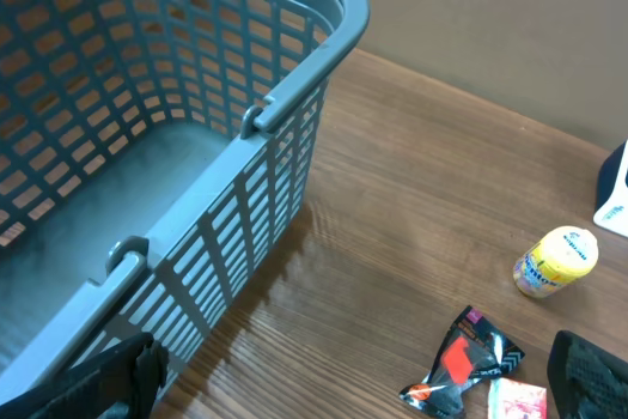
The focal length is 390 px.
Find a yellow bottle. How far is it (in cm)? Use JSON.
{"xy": [559, 261], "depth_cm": 42.1}
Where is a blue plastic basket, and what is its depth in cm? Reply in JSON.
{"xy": [141, 79], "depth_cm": 46.0}
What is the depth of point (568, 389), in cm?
8.7
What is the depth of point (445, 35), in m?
0.64
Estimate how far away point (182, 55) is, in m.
0.44
